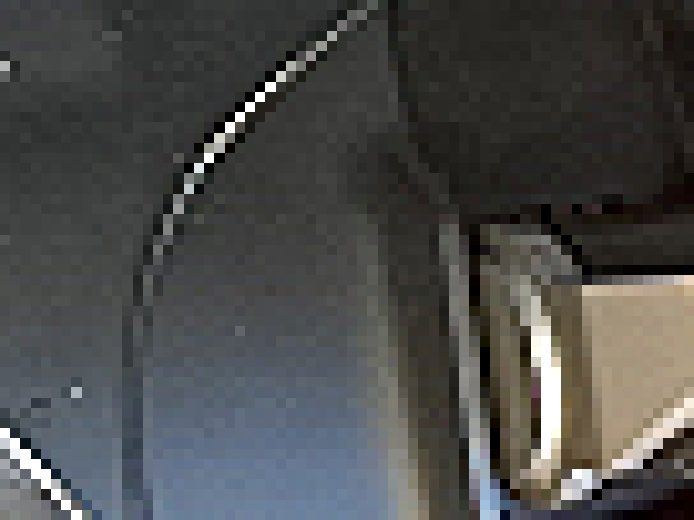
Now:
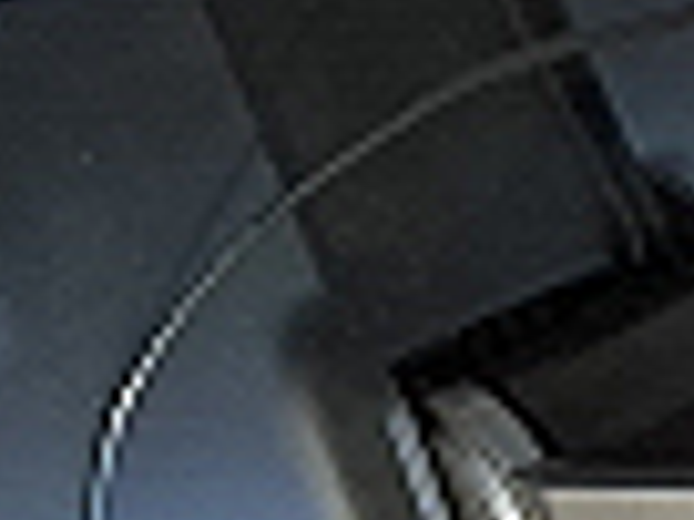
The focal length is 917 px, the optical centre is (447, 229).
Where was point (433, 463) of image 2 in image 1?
[473, 291]
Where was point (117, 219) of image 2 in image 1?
[238, 10]
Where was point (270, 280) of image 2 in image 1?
[359, 103]
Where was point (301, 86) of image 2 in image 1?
out of view
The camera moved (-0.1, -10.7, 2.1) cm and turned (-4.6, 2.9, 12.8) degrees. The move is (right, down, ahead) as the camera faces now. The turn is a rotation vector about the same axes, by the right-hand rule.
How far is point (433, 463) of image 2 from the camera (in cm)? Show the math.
Same point in image 1: (473, 291)
Lens distortion: small
With the camera's turn undone = (473, 291) rotated by (4.6, -2.9, -12.8) degrees = (432, 216)
Shift in y = 216 - 463 = -247 px
Pixels from centre = 216 - 229 = -13 px
Depth = (focal length × move down - pixels from centre × move ahead) / shift = (917 × (-10.7) - (-13) × 2.1) / (-247) = (-9811.9 - (-27.3)) / (-247) = -9784.6 / (-247) = 39.6 cm
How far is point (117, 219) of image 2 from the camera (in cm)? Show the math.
Same point in image 1: (238, 10)
Lens distortion: small
With the camera's turn undone = (238, 10) rotated by (4.6, -2.9, -12.8) degrees = (130, -13)
Shift in y = -13 - 219 = -232 px
Pixels from centre = -13 - 229 = -242 px
Depth = (focal length × move down - pixels from centre × move ahead) / shift = (917 × (-10.7) - (-242) × 2.1) / (-232) = (-9811.9 - (-508.2)) / (-232) = -9303.7 / (-232) = 40.1 cm
